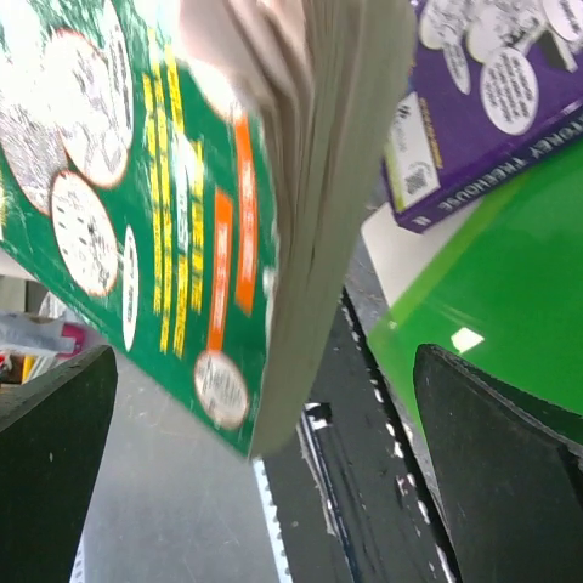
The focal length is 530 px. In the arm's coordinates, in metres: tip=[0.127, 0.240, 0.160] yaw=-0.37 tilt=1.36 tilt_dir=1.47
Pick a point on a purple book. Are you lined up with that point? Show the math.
Purple book: pixel (535, 67)
Spot straight below the gripper: (263, 352)
Offset right in the picture: about 0.044 m
Offset up in the picture: about 0.140 m
Picture right, in the arm's axes = (cos(yaw), sin(yaw)) = (cos(-0.37), sin(-0.37)) = (0.932, -0.362)
Picture up, in the arm's axes = (-sin(yaw), cos(yaw)) = (0.362, 0.932)
Move = offset right * picture right + offset up * picture up = 0.044 * (0.932, -0.362) + 0.140 * (0.362, 0.932) = (0.092, 0.115) m
Target = tip + move = (0.127, 0.240) + (0.092, 0.115) = (0.219, 0.355) m
Length of the move = sqrt(0.092^2 + 0.115^2) = 0.147 m
Lined up (within 0.02 m)? 0.147 >= 0.02, so no
